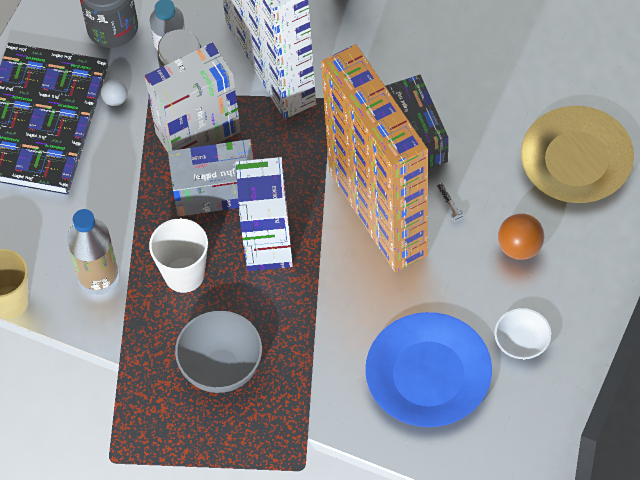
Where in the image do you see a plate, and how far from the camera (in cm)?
[577,154], 353.8 cm

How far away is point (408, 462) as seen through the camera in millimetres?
3323

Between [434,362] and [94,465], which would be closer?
[434,362]

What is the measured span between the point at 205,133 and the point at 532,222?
501 millimetres

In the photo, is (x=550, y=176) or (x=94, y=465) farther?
(x=94, y=465)

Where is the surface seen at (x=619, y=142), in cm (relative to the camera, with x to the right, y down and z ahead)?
(44.0, -14.3, 353.5)

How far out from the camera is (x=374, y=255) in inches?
136.89

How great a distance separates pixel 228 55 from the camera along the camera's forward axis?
143.65 inches

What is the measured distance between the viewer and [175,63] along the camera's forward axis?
3448 mm

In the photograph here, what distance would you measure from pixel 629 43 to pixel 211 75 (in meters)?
0.655

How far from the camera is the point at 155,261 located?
338.0cm

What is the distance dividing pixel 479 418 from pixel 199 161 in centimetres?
55.0

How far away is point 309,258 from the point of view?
347.7 centimetres

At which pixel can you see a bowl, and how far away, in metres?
(218, 351), 3.408 metres

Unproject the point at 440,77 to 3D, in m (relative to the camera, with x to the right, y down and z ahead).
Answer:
(0.181, -0.244, 3.615)

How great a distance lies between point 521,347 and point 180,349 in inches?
18.93

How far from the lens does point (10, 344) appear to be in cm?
414.7

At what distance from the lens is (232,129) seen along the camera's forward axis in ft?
11.689

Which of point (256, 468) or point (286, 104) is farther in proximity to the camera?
point (286, 104)
